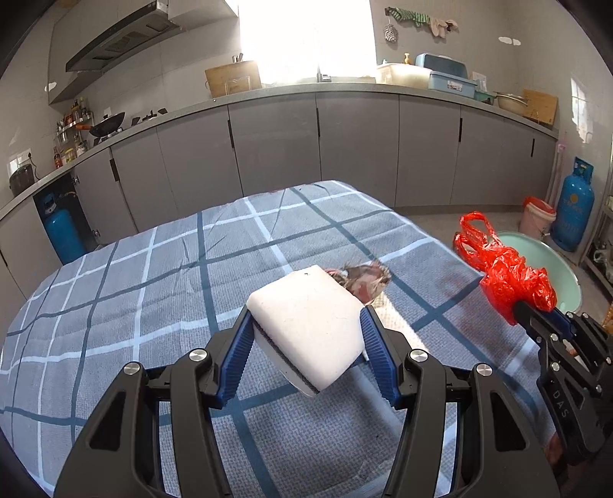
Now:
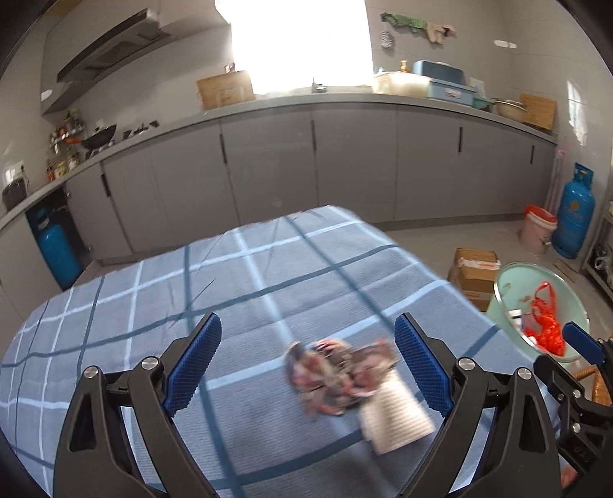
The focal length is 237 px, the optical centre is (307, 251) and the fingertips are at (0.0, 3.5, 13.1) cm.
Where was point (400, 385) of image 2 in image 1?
[392, 304]
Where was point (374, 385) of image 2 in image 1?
[370, 297]
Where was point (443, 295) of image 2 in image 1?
[434, 248]
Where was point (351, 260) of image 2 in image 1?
[351, 219]
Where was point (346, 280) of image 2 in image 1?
[346, 235]
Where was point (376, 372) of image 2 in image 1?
[371, 286]
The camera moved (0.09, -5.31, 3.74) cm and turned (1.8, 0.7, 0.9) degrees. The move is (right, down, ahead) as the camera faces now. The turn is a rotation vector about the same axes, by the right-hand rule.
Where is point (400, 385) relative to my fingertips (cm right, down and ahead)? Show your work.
In image 1: (392, 304)
Lens distortion: too large to triangulate
Depth by eye: about 16.6 cm
Right of the camera: about 7.9 cm
Down from the camera: about 11.4 cm
From the fingertips = (right, down, depth) - fingertips = (7.9, 11.4, 16.6) - (0.0, 3.5, 13.1) = (7.9, 7.9, 3.5) cm
Between the fingers? no
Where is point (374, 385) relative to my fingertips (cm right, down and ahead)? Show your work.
In image 1: (370, 297)
Lens distortion: too large to triangulate
Depth by eye: about 14.9 cm
Right of the camera: about 5.0 cm
Down from the camera: about 9.8 cm
From the fingertips = (right, down, depth) - fingertips = (5.0, 9.8, 14.9) - (0.0, 3.5, 13.1) = (5.0, 6.3, 1.8) cm
Between the fingers? no
